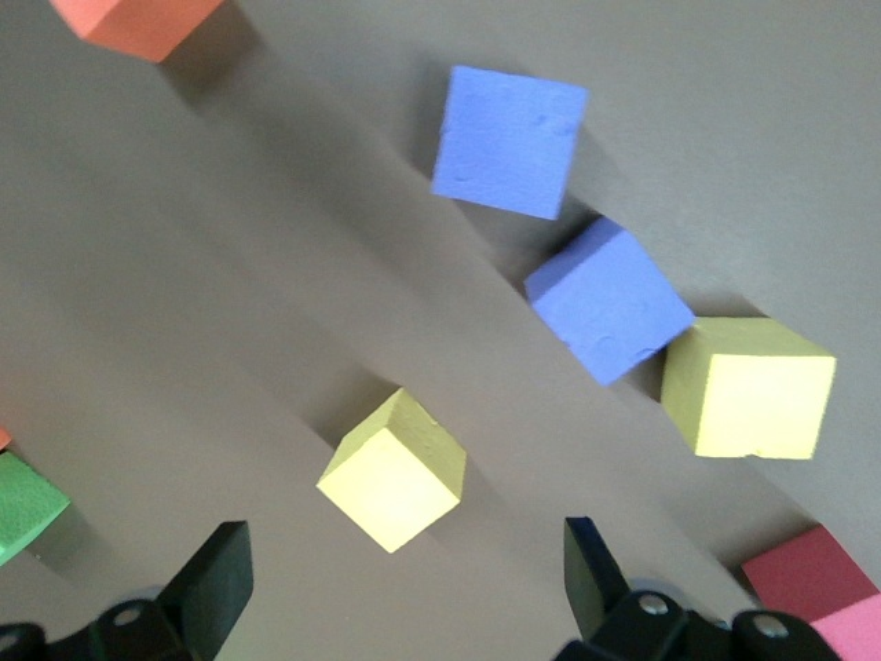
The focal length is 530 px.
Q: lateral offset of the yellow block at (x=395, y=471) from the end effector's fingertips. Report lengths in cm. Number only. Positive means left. +1.5
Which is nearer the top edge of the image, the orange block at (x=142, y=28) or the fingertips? the orange block at (x=142, y=28)
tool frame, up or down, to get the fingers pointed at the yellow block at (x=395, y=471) down
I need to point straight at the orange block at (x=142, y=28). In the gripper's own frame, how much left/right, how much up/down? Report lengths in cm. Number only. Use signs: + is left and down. (+14.1, -20.1)
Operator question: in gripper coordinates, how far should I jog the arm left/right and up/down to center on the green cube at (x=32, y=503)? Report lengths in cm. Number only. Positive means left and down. (+29.2, +9.2)
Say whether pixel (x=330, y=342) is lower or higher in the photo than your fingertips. higher
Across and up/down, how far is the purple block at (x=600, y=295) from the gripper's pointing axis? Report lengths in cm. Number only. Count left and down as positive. (-8.9, -6.6)
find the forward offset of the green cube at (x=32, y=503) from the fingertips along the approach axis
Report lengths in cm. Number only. 22.1
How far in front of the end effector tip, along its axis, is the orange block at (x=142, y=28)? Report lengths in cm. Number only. 13.0
